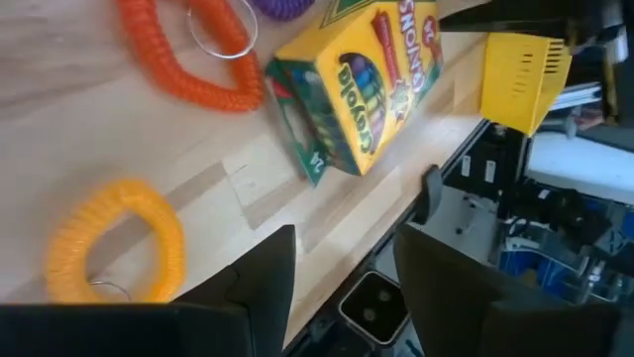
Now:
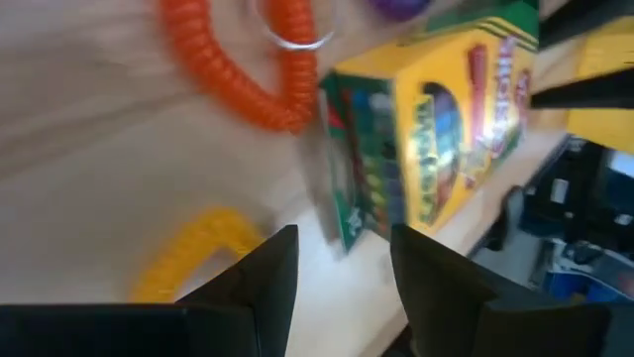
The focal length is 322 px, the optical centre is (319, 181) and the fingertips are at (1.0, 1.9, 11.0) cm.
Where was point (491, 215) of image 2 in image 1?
[416, 187]
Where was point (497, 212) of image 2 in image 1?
[419, 188]
